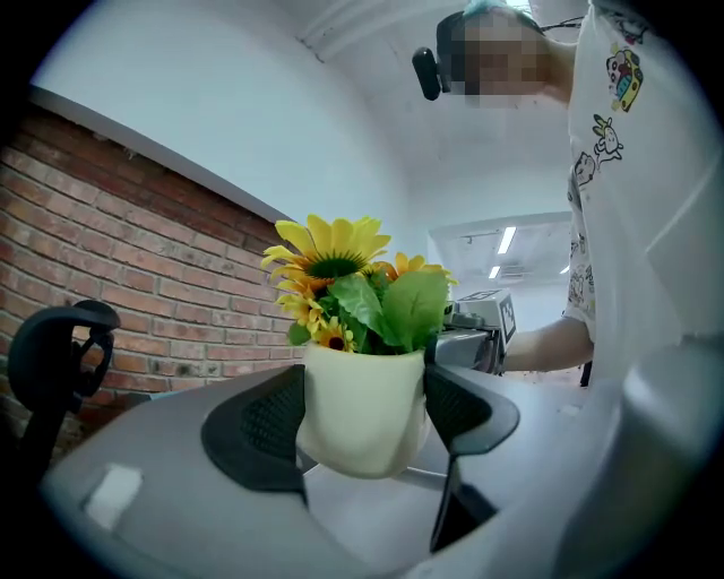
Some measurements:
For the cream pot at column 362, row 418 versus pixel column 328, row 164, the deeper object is pixel column 328, row 164.
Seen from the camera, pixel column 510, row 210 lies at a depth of 1.315 m.
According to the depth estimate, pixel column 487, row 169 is 1.464 m from the camera.
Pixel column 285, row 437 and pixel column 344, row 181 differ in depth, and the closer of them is pixel column 285, row 437.
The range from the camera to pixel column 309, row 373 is 0.101 m.
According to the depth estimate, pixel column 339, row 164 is 0.814 m from the camera.
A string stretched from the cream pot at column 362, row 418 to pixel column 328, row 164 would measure 0.965 m.
